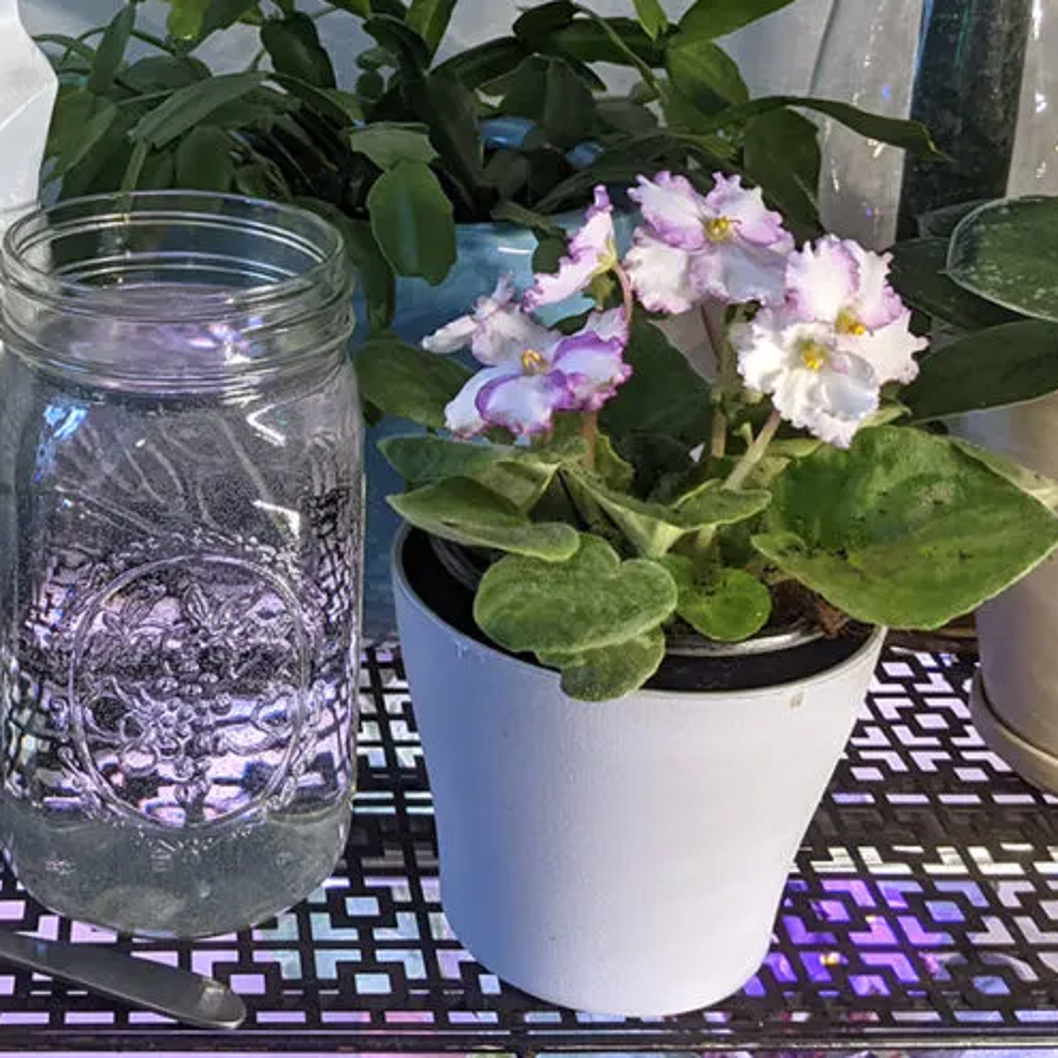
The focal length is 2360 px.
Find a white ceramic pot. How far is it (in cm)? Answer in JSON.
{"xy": [614, 819], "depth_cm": 56.1}
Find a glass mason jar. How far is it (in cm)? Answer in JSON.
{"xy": [172, 561], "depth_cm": 59.8}
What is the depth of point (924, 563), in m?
0.535
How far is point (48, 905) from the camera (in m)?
0.621
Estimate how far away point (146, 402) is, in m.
0.591
